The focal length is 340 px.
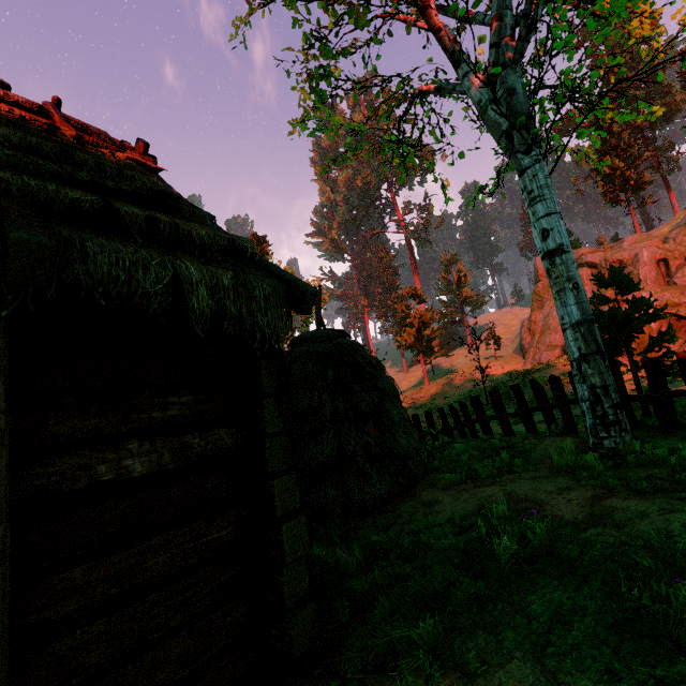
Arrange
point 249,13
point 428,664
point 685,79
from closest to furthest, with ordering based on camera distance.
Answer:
point 428,664, point 249,13, point 685,79

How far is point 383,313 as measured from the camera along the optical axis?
6419 centimetres

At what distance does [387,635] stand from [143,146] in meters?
8.91

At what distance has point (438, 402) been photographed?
30594 millimetres

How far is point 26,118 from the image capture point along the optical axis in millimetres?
4793

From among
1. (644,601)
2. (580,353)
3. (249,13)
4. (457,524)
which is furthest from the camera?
(249,13)

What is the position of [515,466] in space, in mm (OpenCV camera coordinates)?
(3099, 2230, 6180)

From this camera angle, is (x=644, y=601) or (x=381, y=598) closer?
(x=644, y=601)

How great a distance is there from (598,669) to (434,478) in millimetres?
3468

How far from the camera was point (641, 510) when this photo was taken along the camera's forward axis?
3.20 metres

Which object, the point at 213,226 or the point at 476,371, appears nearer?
the point at 213,226

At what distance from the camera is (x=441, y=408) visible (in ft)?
33.7

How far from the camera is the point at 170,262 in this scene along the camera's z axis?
9.01ft

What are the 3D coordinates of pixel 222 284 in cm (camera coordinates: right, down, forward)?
(-106, -51, 302)

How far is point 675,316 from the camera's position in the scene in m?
20.3

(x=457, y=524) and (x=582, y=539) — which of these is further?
(x=457, y=524)

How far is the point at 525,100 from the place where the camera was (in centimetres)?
698

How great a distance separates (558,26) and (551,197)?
2777mm

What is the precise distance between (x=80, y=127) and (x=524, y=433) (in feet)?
47.5

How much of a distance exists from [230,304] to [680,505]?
444cm

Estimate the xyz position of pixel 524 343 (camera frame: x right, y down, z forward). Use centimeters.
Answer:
(1943, 6, 3669)

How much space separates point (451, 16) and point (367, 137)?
7276 cm

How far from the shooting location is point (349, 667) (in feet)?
9.23
